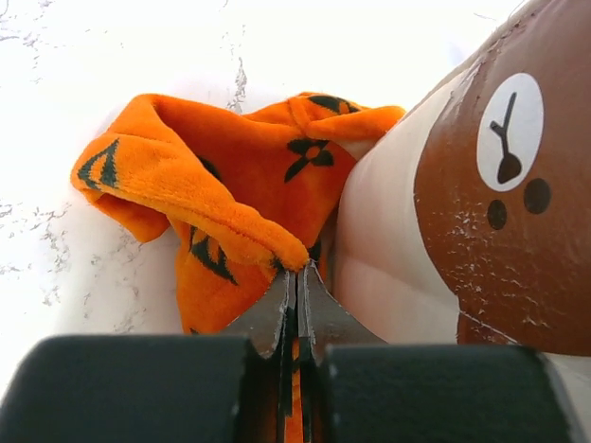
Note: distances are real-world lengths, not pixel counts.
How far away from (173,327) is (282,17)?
29.6 cm

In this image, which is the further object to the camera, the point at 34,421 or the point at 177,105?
the point at 177,105

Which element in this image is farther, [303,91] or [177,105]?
[303,91]

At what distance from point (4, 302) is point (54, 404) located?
0.226 meters

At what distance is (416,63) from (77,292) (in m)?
0.500

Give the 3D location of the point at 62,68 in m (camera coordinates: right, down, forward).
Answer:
(-0.144, -0.095, 0.230)

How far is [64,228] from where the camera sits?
227mm

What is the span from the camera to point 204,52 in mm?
297

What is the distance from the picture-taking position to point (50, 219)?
0.222 m

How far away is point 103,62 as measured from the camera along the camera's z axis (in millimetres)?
247

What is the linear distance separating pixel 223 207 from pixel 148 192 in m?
0.033

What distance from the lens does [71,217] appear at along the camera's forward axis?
9.05 inches

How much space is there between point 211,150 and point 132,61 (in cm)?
9.8

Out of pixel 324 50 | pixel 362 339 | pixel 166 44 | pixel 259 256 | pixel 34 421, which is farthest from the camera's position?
pixel 324 50

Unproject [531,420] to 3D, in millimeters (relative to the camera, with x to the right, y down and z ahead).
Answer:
(20, 17, 30)

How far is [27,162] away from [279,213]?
5.97 inches

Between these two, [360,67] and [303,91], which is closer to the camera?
[303,91]

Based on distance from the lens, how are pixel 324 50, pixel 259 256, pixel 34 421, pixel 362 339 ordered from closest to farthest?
pixel 34 421 < pixel 362 339 < pixel 259 256 < pixel 324 50

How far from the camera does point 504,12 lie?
514 mm

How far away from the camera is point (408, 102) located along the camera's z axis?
1.646 ft

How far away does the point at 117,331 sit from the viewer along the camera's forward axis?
0.244 metres

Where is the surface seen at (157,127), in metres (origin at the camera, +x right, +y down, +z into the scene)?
(-0.070, -0.048, 0.189)

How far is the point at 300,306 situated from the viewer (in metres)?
0.103
